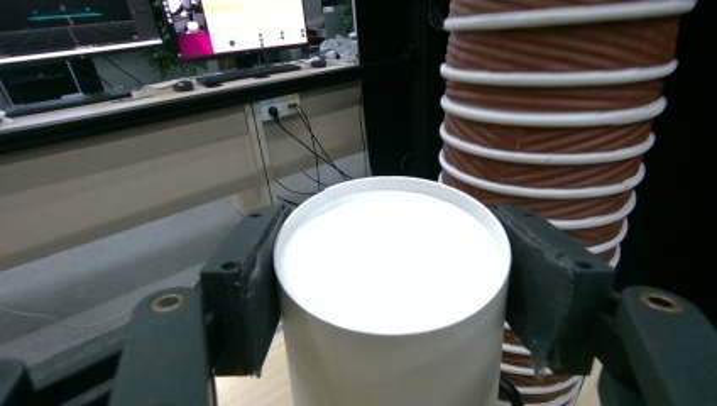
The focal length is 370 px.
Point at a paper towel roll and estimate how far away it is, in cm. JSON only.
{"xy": [391, 249], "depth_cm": 8.9}
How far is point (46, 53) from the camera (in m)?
1.321
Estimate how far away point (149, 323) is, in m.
0.061
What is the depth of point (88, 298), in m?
1.506
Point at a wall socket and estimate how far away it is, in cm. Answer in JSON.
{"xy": [284, 109], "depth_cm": 147.2}
